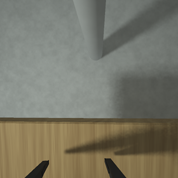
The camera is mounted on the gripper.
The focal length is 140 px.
Where along the depth axis is the spot at 3,37, counting from the camera?
40.6 inches
the depth at the spot at 67,60?
39.0 inches
Which one is more in the foreground, the spot at 133,80 or the spot at 65,175?
The spot at 65,175
depth check: the spot at 14,139 vs the spot at 49,56, which is farther
The spot at 49,56
what depth is the spot at 24,99 at
39.9 inches
Give an estimate of the distance between the spot at 24,99 and the spot at 14,139.
36.3 inches
How far would I have to move to get from the spot at 49,56 to the spot at 3,37 in a straight line?
14.8 inches
Between the spot at 133,80 and the spot at 67,60, how far is it?
18.6 inches
